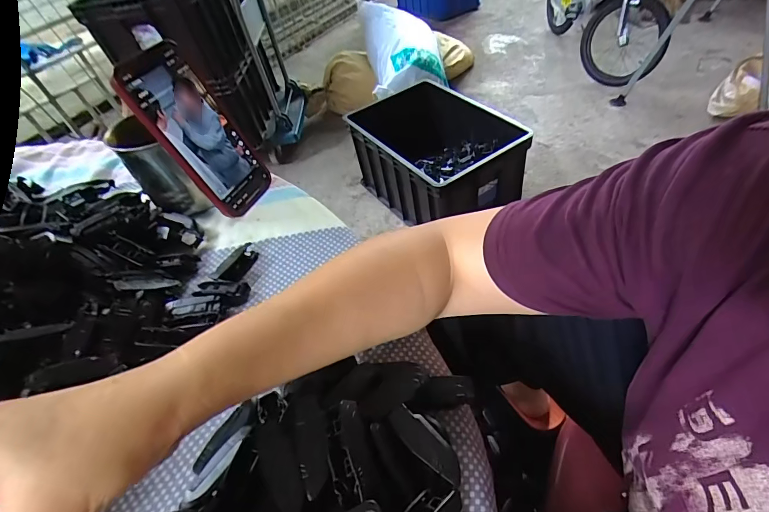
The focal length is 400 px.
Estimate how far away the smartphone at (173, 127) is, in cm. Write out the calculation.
Edge pixels: (134, 55), (250, 209)
Real size across the line of sight ≈ 19.2 cm
Size in pixels = sqrt((250 - 134)^2 + (209 - 55)^2) = 193 px
Distance from the camera = focal length * real size / size in pixels = 400 * 19.2 / 193 = 39.8 cm
